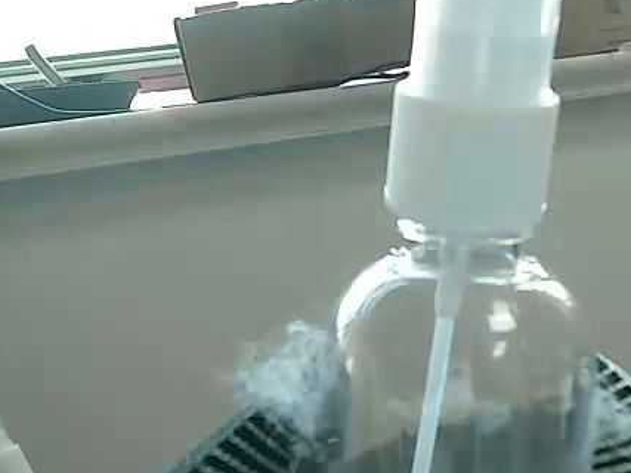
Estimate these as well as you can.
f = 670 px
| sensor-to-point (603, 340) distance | 52.2 cm |
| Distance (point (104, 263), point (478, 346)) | 38.4 cm |
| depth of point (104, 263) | 44.5 cm |
